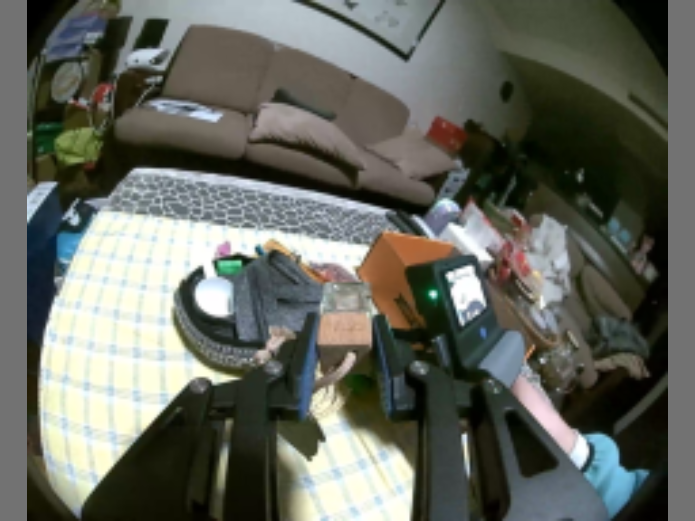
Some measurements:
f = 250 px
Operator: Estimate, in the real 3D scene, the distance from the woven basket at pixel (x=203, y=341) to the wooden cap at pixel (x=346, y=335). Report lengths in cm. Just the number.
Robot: 14.7
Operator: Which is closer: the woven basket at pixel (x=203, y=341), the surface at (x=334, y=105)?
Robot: woven basket at pixel (x=203, y=341)
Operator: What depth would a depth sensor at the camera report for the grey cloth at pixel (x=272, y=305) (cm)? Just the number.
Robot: 21.2
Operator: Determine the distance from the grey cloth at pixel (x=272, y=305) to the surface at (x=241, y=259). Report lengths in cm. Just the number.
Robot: 8.1
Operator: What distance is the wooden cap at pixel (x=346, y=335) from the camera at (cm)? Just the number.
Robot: 10.3
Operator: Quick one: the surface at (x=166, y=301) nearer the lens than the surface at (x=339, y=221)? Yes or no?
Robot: yes
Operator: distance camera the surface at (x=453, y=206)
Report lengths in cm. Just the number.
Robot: 82.2
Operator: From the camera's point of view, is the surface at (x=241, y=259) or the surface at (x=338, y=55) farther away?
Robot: surface at (x=338, y=55)
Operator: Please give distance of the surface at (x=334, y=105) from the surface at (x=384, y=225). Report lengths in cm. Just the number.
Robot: 118.6
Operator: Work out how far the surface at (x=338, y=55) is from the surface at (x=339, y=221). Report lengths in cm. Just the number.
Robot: 156.6
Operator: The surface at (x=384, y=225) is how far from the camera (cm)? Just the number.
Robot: 69.3
